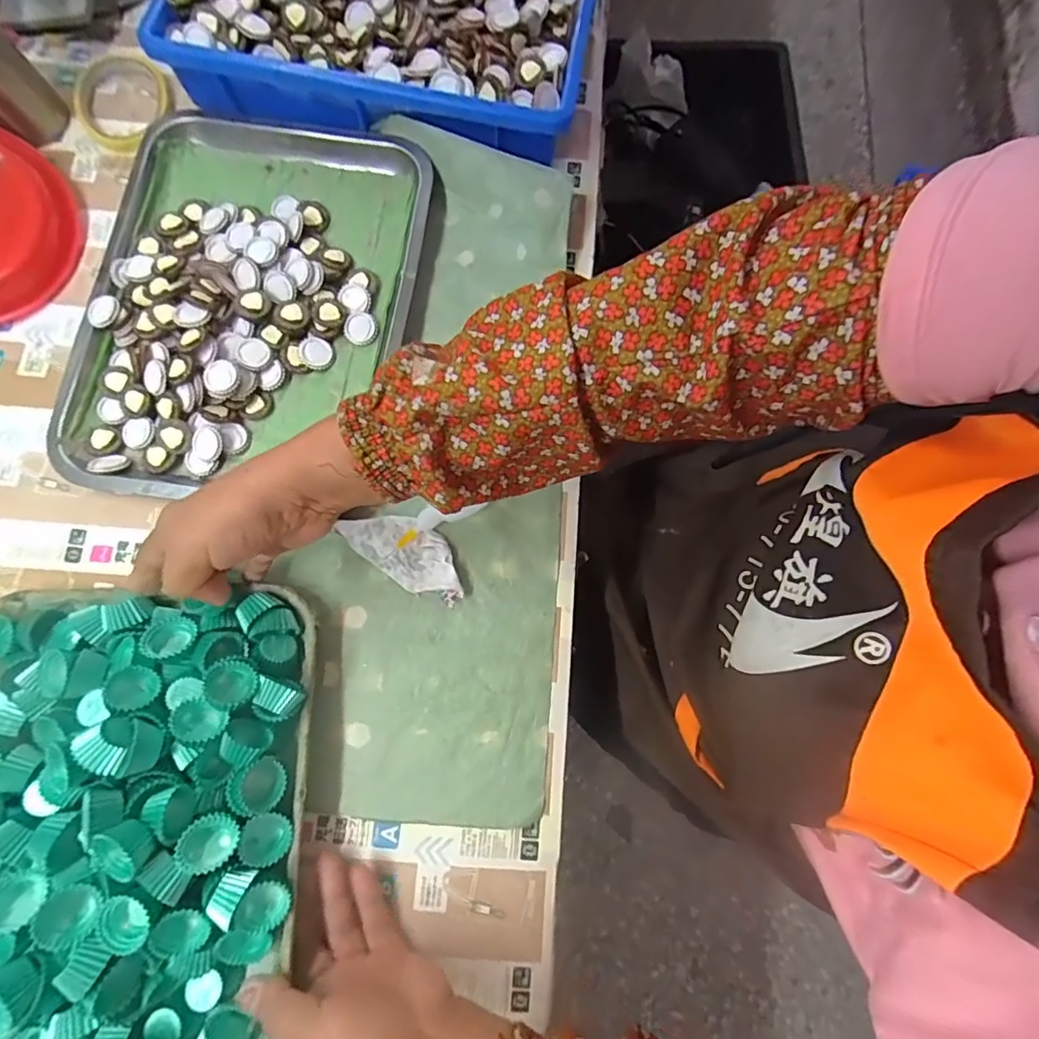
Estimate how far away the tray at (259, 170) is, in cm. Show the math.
Endpoints: (270, 126), (168, 501)
True size ≈ 33.2 cm
Size in the image = √((270 - 168)² + (501 - 126)²) = 389 px
Focal length ≈ 520 px
Depth = focal length · true size / size in the image = 520 · 33.2 / 389 = 44.4 cm
